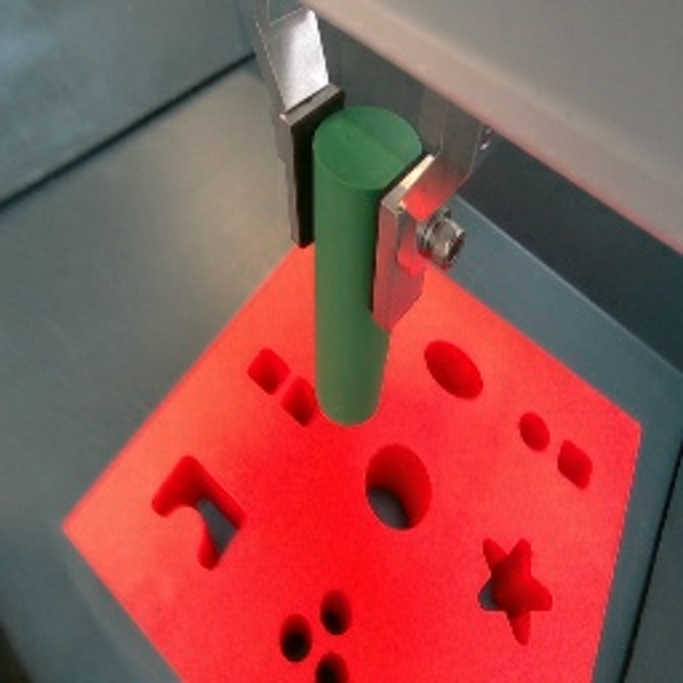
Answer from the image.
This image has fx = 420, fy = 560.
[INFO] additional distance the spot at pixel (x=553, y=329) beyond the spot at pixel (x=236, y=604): 152 millimeters
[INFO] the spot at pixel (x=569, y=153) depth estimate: 63 millimeters
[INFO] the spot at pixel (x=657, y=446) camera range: 303 millimeters
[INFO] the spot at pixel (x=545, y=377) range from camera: 259 millimeters
